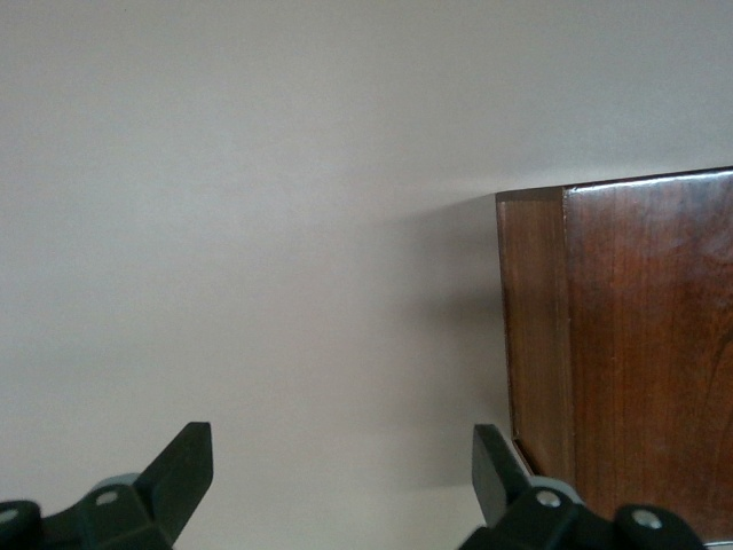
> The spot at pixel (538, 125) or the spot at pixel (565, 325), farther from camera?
the spot at pixel (538, 125)
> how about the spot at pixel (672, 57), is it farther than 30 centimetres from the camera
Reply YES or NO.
YES
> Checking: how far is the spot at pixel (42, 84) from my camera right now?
55.7 centimetres
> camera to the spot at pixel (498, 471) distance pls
12.0 centimetres
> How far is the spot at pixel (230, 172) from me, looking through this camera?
57.1 centimetres
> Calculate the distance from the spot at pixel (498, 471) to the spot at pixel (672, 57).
62.6 centimetres
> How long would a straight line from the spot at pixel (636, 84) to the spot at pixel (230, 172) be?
52.0 centimetres
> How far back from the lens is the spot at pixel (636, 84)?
54.4 centimetres
